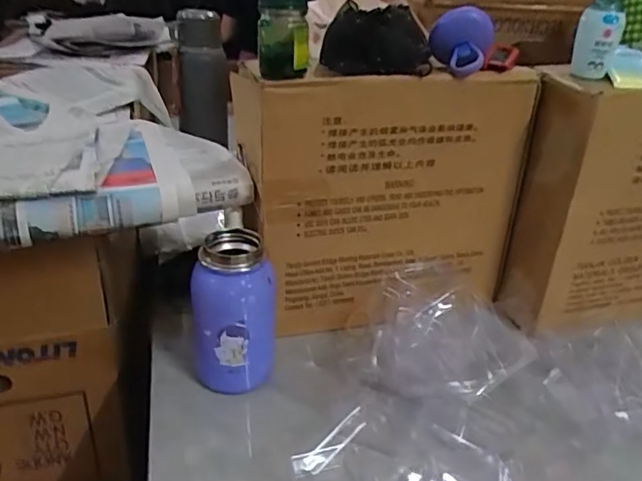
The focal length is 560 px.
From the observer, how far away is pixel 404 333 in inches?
20.93

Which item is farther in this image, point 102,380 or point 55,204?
point 102,380

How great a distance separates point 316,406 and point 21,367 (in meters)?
0.339

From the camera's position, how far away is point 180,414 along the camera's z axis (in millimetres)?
498

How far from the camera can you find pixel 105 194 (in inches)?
19.24

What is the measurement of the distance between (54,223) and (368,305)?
32.5cm

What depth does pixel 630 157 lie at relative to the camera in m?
0.546

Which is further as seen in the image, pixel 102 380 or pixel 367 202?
pixel 102 380

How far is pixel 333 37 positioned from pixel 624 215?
34.8 cm

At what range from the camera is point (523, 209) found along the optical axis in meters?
0.612

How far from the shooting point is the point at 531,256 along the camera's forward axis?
0.619 m

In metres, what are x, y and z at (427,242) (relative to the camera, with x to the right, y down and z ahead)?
(0.115, 0.002, 0.606)

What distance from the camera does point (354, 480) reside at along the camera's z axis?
1.432 ft

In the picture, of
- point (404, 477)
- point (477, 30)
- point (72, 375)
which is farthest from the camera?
point (72, 375)

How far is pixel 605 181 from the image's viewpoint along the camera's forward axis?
21.67 inches

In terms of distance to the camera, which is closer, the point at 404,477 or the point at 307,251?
the point at 404,477

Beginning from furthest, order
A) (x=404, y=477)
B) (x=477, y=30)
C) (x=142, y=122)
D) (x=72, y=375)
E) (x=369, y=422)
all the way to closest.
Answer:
1. (x=142, y=122)
2. (x=72, y=375)
3. (x=477, y=30)
4. (x=369, y=422)
5. (x=404, y=477)

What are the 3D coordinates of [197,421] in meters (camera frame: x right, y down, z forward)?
(-0.109, 0.159, 0.493)

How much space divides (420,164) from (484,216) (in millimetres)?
107

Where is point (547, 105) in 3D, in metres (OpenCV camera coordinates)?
(0.227, -0.135, 0.563)

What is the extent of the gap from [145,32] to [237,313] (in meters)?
1.071

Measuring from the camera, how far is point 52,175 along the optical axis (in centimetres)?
49.3

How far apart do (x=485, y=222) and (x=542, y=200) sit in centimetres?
6.3
